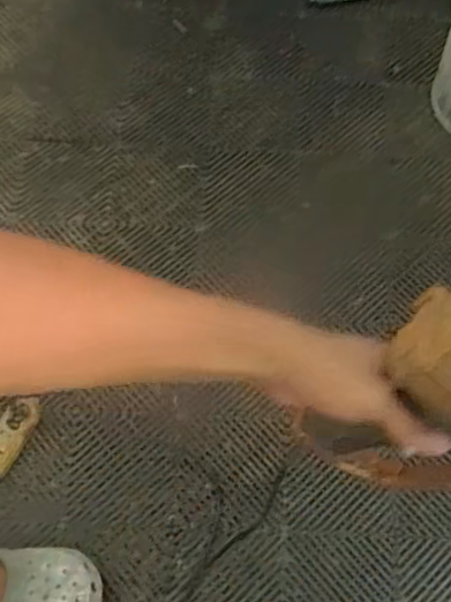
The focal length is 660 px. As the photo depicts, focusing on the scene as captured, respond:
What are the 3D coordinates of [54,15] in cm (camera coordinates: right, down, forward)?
(-40.4, -68.1, 160.4)

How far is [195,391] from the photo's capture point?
126.0cm

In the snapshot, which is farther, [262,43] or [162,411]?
[262,43]

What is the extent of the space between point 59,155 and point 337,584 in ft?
3.485

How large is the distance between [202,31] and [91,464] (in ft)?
3.332

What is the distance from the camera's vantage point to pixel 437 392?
1.336 ft

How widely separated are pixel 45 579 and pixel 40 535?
0.336 ft

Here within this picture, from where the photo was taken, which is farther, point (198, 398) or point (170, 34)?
point (170, 34)

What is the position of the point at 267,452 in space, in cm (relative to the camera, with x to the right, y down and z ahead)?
(8.0, 28.6, 124.8)

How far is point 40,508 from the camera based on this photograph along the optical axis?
1.241 meters

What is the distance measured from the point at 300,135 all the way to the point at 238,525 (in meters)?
0.880

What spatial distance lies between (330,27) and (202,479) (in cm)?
110.1

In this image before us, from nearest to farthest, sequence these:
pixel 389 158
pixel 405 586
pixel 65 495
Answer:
1. pixel 405 586
2. pixel 65 495
3. pixel 389 158

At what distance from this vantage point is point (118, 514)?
1.247 meters

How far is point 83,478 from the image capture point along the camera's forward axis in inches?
49.37

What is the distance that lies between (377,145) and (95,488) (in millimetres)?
954

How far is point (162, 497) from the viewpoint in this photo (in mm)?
1263

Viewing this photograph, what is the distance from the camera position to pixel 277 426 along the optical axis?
1.245 meters

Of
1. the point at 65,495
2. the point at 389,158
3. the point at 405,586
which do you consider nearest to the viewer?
the point at 405,586

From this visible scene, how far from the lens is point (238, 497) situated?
1.251m

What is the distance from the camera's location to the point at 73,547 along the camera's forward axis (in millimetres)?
1213

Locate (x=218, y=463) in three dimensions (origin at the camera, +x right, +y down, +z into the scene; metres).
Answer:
(-0.012, 0.308, 1.263)
